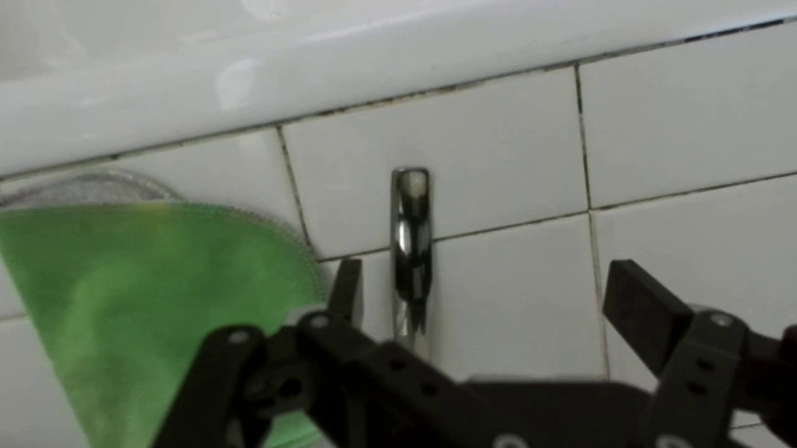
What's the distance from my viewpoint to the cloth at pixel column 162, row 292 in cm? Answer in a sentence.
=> I'd estimate 17 cm.
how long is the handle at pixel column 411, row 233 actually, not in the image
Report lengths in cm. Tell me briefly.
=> around 7 cm
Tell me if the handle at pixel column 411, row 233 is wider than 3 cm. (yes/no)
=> no
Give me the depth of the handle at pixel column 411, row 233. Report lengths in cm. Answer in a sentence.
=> The handle at pixel column 411, row 233 sits about 17 cm away.
